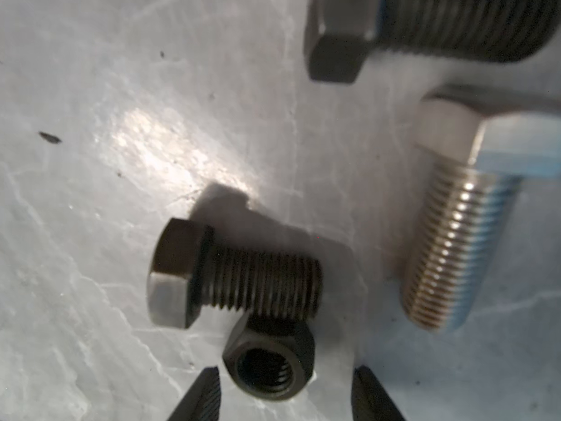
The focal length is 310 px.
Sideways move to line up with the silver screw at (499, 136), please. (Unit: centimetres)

Right 3.3 centimetres.

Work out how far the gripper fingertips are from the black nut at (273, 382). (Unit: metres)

0.007 metres.

